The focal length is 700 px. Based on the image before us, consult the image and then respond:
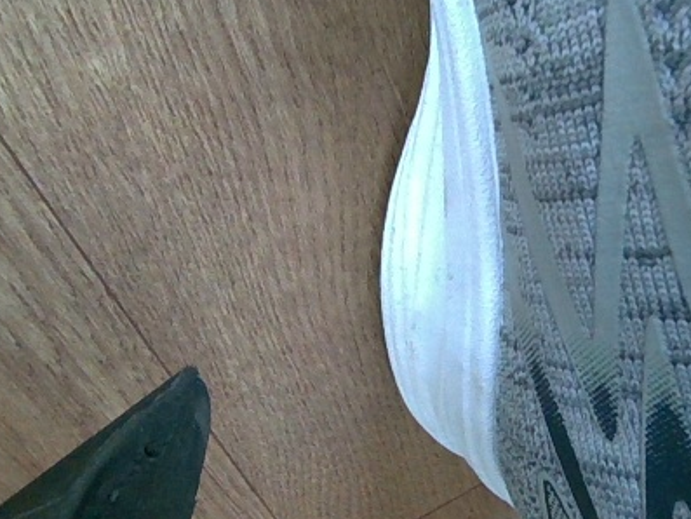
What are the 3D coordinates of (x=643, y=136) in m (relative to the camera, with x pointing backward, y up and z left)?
(-0.069, 0.013, -0.031)

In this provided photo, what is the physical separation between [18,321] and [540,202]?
0.104m

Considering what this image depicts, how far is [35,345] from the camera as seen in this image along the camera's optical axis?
14.3 centimetres

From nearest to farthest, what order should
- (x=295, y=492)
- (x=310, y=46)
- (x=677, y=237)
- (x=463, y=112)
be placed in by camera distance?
(x=677, y=237)
(x=463, y=112)
(x=310, y=46)
(x=295, y=492)

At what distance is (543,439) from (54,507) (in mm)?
66

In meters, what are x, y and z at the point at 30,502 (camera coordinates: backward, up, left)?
(-0.075, -0.025, 0.032)

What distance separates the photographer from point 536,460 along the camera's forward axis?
0.348 feet

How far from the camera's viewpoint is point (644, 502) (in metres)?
0.087

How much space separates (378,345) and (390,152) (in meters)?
0.049

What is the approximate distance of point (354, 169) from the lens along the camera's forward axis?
0.142m

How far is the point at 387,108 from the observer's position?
0.453 ft

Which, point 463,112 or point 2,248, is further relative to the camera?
point 2,248

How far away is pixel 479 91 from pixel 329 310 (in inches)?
3.01

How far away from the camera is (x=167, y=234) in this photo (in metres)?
0.139

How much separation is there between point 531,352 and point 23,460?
11.5cm

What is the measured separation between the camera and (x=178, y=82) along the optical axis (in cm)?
12.5

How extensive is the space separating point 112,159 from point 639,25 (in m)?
0.095

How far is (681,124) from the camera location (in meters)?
0.065

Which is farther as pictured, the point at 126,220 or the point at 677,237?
the point at 126,220

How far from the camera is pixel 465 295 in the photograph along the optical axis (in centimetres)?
11.7

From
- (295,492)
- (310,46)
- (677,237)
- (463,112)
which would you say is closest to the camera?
(677,237)

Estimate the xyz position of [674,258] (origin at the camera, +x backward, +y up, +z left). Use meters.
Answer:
(-0.071, 0.000, -0.035)
